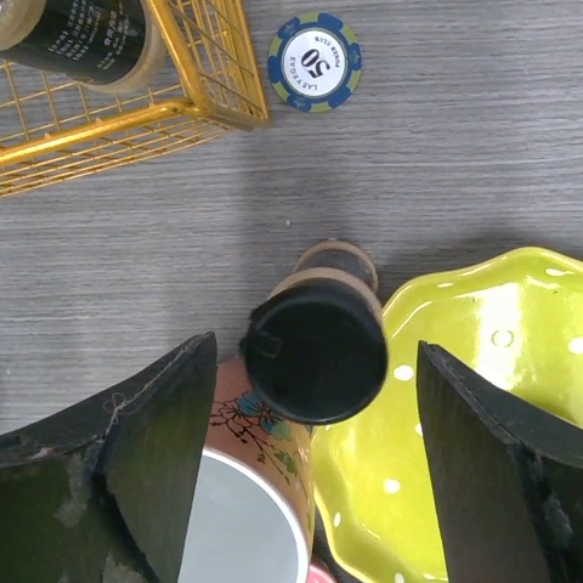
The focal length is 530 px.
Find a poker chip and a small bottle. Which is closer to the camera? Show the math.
Poker chip: pixel (316, 49), depth ≈ 22.1 cm
Small bottle: pixel (312, 346), depth ≈ 14.6 cm
Comparison: 14.6 < 22.1
Answer: small bottle
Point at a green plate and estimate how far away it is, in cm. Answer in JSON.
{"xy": [577, 333], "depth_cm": 23.5}
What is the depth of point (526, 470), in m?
0.071
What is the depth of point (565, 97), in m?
0.221
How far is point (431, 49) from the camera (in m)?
0.220
